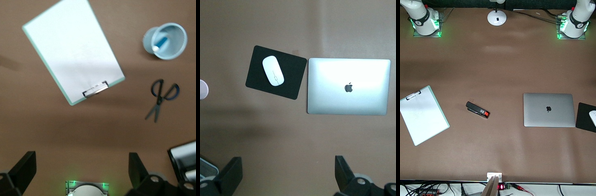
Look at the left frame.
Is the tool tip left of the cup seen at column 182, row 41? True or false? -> true
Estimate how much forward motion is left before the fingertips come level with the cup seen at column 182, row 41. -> about 277 millimetres
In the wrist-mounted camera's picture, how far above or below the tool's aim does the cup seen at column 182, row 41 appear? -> up by 182 millimetres
